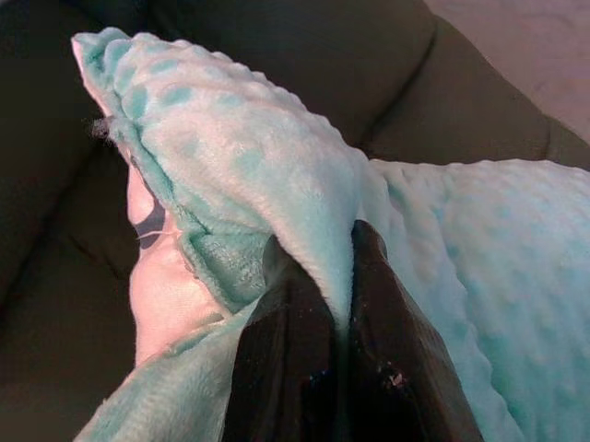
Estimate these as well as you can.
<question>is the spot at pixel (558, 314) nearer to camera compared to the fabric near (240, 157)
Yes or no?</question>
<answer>no</answer>
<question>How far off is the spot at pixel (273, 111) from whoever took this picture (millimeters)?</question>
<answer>109 mm</answer>
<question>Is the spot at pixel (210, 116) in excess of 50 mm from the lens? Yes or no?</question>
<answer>yes</answer>
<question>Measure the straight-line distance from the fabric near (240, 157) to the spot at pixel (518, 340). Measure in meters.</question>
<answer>0.116 m</answer>
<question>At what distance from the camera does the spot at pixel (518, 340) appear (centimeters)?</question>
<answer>13.3 cm</answer>
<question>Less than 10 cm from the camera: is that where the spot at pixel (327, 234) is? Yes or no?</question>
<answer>yes</answer>
